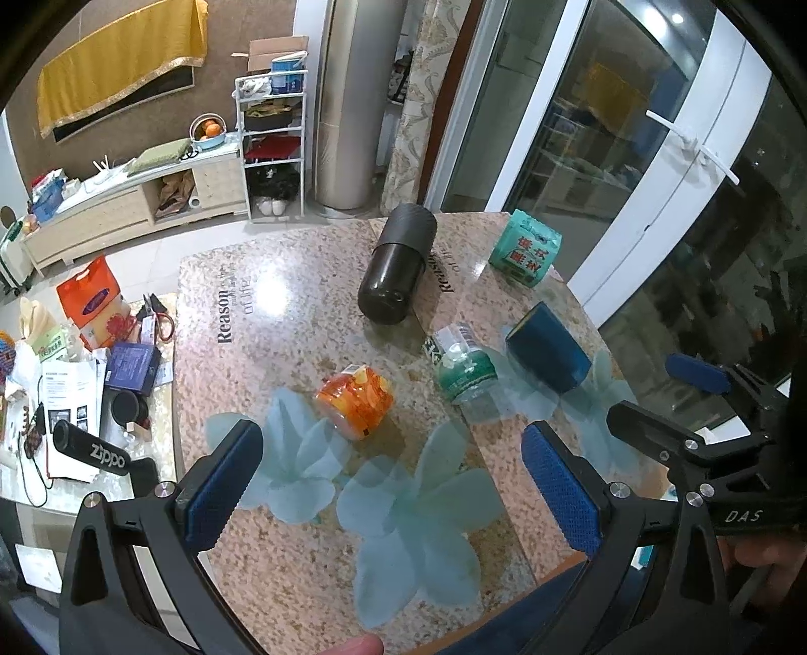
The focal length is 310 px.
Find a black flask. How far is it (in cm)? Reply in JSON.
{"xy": [399, 267], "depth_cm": 37.2}
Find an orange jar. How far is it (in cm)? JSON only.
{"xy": [356, 398], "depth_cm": 27.8}
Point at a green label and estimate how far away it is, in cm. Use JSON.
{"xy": [462, 368], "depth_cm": 32.0}
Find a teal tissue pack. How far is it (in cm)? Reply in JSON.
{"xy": [526, 247], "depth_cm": 43.4}
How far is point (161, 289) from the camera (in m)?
1.205
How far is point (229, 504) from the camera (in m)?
0.077
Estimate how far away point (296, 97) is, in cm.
107.3
